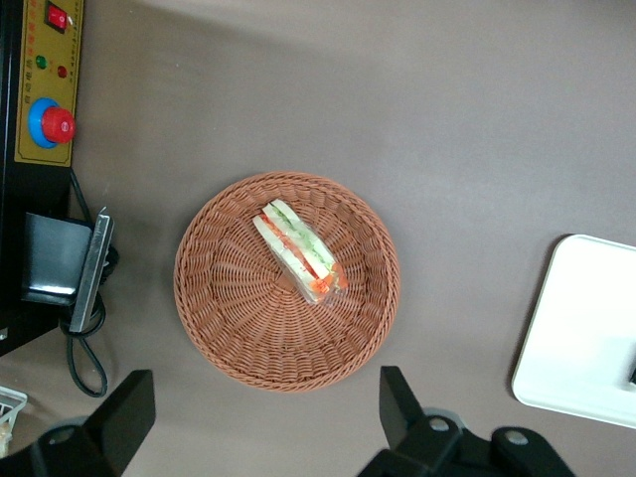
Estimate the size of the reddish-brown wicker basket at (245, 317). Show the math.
Physical size ≈ 29.2 cm
Edge pixels: (174, 281), (398, 281)
Apparent size = 398 - 174 = 224 px
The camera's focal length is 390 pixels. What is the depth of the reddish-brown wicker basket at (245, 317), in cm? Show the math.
Distance from the camera = focal length × physical size / apparent size = 390 × 29.2 / 224 = 50.8 cm
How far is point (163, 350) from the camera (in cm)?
57.1
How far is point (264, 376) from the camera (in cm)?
53.1
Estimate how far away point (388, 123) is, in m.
0.531
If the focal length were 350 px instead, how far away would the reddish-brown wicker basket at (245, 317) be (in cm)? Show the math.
Distance from the camera = focal length × physical size / apparent size = 350 × 29.2 / 224 = 45.6 cm
